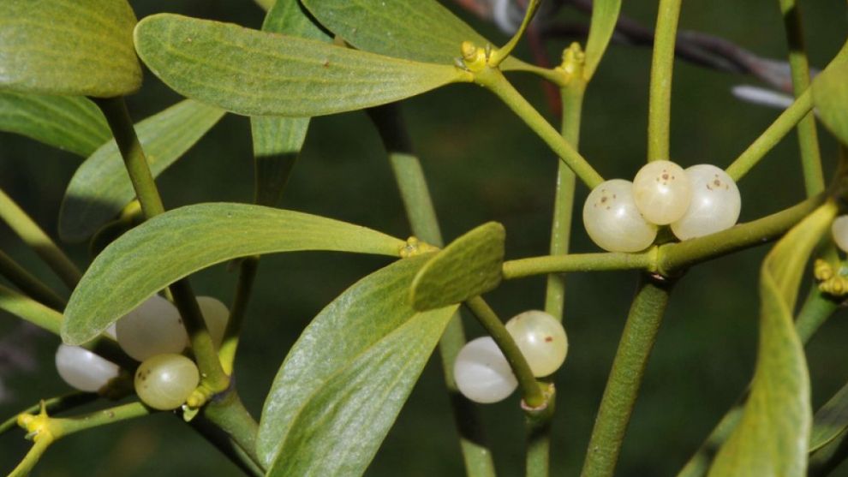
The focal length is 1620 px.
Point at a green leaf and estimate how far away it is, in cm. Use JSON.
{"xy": [198, 252], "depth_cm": 17.5}
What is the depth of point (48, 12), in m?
0.16
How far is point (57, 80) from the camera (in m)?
0.16
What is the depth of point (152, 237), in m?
0.18
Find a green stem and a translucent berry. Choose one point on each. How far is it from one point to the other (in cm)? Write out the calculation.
Green stem: pixel (152, 211), depth ≈ 18.2 cm
Translucent berry: pixel (617, 218), depth ≈ 18.0 cm
Gap in the image plane ≈ 5.2 cm
Depth gap = 18.2 − 18.0 = 0.2 cm
Distance = √(gap in the image plane² + depth gap²) = √(5.2² + 0.2²) = 5.2 cm
